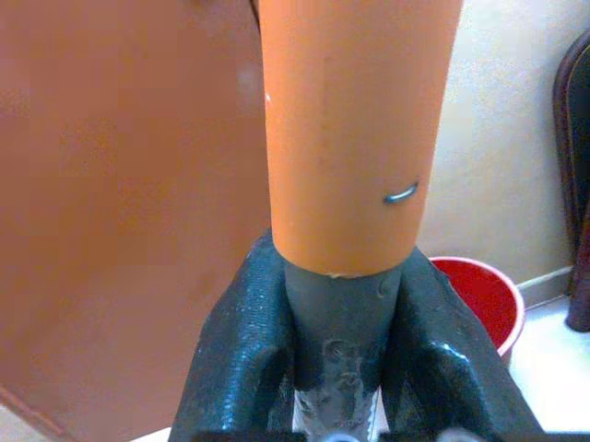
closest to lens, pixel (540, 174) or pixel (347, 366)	pixel (347, 366)
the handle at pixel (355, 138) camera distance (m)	0.053
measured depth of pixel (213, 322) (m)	0.064
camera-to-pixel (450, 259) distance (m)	0.789
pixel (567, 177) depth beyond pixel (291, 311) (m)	0.671
